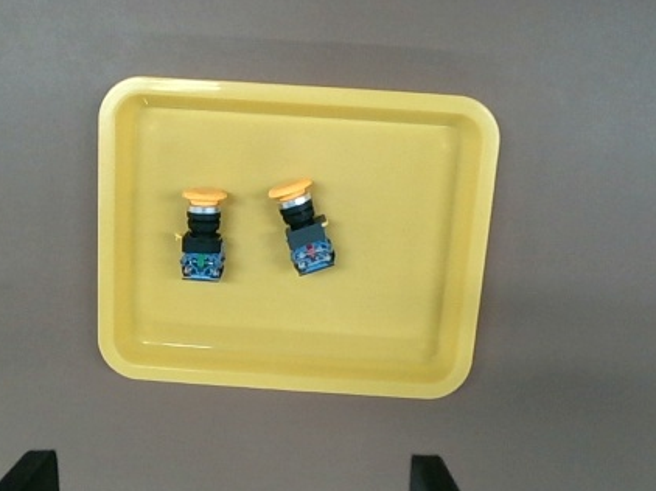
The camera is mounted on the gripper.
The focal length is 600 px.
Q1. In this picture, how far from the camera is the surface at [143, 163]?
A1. approx. 52.0 centimeters

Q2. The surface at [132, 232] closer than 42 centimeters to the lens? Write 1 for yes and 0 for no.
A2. 0

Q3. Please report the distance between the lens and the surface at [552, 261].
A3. approx. 55.3 centimeters

